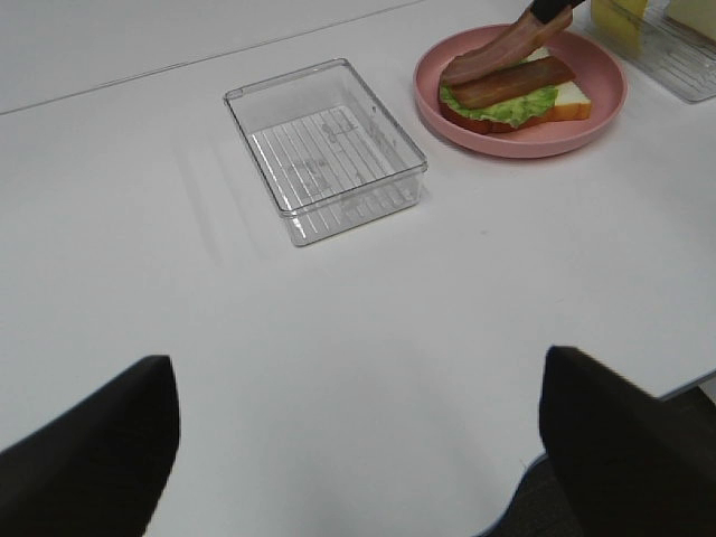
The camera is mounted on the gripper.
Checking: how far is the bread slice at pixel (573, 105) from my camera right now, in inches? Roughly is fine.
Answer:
21 inches
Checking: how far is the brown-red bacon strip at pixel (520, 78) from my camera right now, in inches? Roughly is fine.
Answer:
22 inches
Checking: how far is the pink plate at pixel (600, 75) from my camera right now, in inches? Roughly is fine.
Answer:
23 inches
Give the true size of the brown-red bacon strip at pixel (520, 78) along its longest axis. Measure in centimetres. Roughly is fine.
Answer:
12 centimetres
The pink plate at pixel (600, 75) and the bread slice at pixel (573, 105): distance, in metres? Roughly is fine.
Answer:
0.07 metres
